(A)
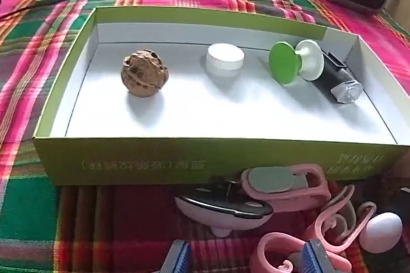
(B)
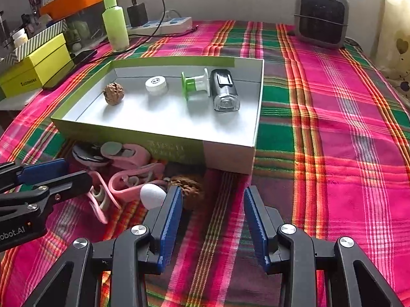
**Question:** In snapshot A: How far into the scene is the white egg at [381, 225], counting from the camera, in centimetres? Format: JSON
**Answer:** {"answer_cm": 14.3}

